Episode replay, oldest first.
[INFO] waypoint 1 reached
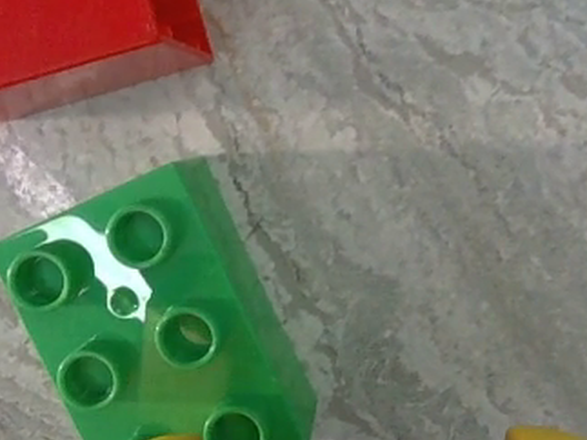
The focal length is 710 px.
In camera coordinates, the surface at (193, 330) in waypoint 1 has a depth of 10.6 cm.
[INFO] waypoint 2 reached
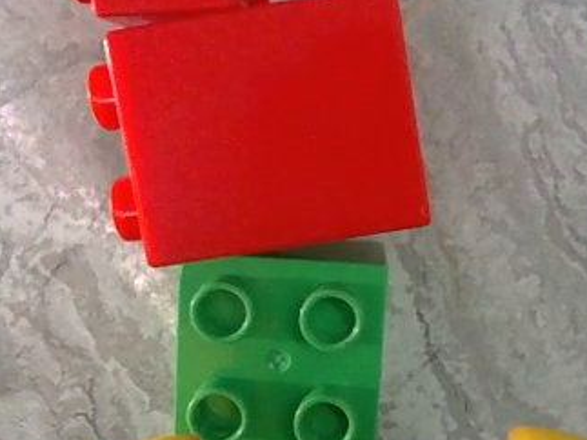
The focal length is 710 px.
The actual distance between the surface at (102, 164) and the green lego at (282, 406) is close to 5.2 cm.
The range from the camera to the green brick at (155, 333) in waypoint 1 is 10.6 cm.
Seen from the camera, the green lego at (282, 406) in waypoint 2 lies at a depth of 11.1 cm.
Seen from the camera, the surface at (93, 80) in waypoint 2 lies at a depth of 9.9 cm.
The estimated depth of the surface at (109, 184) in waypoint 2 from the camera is 12.7 cm.
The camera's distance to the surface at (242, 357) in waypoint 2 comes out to 11.1 cm.
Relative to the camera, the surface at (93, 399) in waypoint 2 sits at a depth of 13.3 cm.
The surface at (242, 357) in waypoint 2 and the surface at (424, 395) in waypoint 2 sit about 3.7 cm from each other.
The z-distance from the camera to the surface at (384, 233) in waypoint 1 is 12.1 cm.
